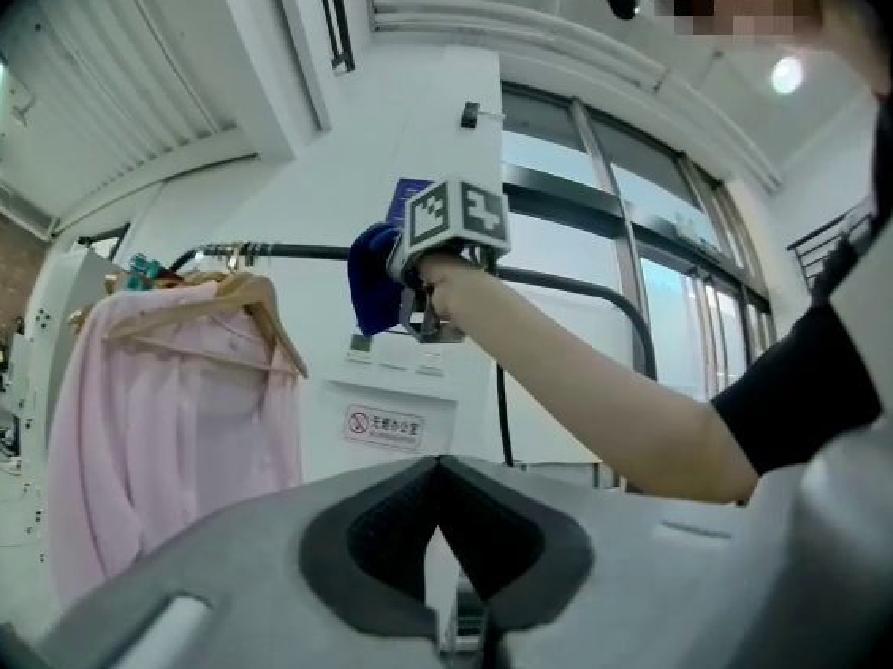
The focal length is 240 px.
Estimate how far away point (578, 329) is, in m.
1.163
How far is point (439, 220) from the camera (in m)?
0.193
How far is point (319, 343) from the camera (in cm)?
72.6
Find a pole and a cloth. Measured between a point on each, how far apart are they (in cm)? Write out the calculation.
Pole: pixel (298, 253), depth ~ 36.9 cm
Cloth: pixel (372, 280), depth ~ 30.3 cm
Offset in the image plane ~ 17.6 cm
Depth offset = 36.9 - 30.3 = 6.6 cm
Total distance = sqrt(offset in the image plane**2 + depth offset**2) = sqrt(17.6**2 + 6.6**2) = 18.8 cm
